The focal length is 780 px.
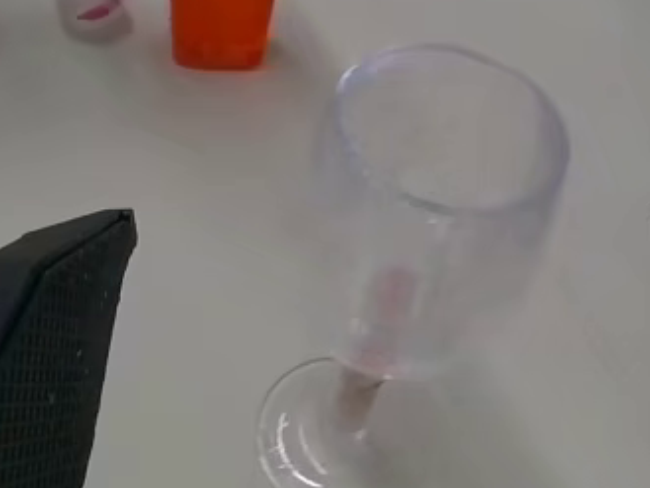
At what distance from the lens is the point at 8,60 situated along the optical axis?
41.5cm

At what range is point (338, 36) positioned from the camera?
465 millimetres

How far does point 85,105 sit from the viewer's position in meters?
0.404

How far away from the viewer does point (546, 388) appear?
1.110 feet

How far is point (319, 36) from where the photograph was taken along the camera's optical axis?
18.19 inches

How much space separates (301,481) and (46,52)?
272 mm

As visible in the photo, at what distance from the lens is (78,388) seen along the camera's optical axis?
0.274 ft

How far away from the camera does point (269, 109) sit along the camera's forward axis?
16.55 inches

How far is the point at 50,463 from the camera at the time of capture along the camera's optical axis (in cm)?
7.6

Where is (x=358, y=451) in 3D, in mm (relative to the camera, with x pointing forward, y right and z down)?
(312, 13, 80)

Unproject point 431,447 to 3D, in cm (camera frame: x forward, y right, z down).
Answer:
(31.6, 4.2, 8.0)

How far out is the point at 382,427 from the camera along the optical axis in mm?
319

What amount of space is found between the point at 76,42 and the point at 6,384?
1.313ft

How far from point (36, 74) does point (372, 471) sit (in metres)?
0.270

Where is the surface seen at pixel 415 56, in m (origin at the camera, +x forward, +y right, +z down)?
(0.191, 0.023, -0.047)
